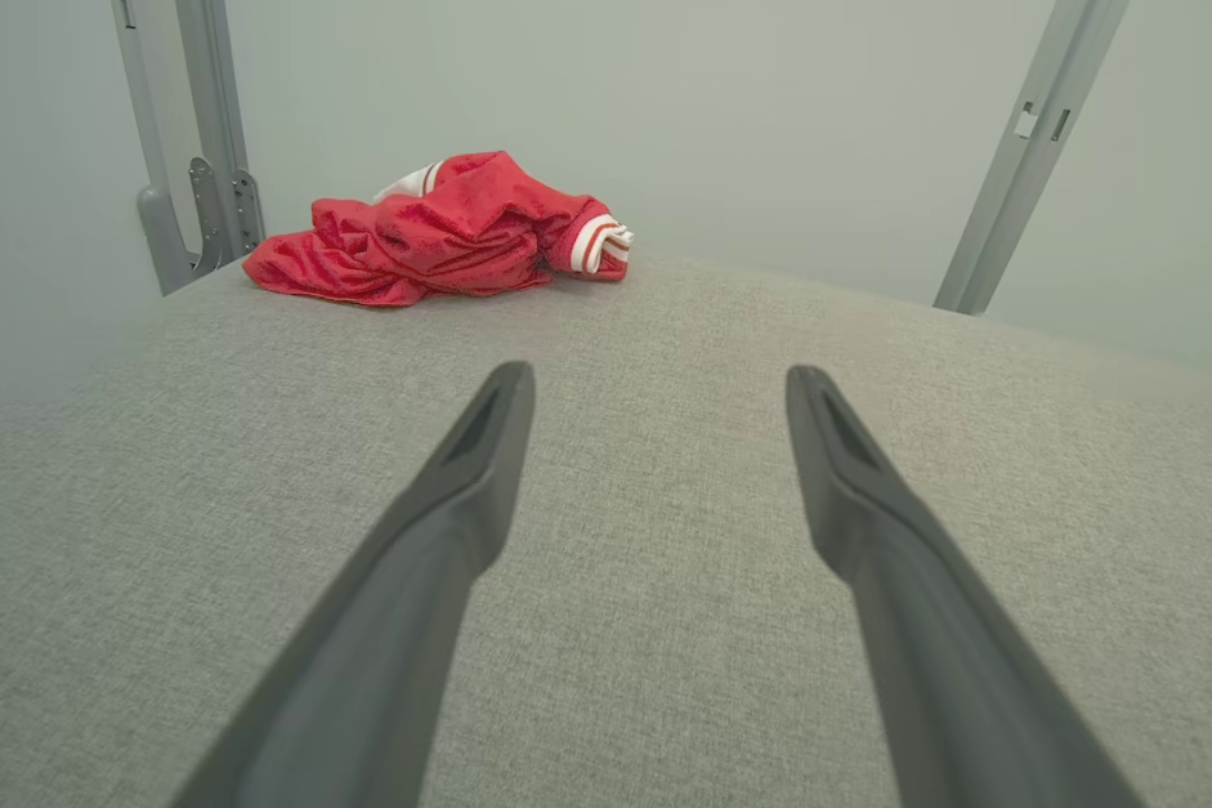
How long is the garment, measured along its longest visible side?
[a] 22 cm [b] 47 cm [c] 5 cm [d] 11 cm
a
